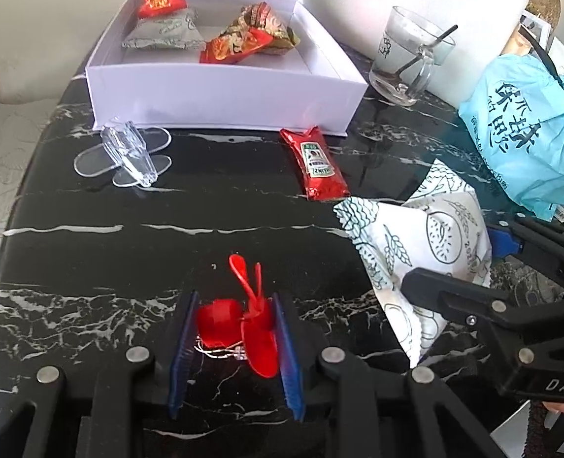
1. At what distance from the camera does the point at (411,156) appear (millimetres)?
approx. 293 millimetres
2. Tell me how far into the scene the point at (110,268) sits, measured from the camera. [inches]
approx. 6.1 inches
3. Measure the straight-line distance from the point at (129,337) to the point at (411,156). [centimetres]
approx. 29.7 centimetres
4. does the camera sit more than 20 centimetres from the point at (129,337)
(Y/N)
N
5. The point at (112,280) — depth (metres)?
approx. 0.153 metres
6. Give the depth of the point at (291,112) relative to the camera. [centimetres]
approx. 23.6 centimetres
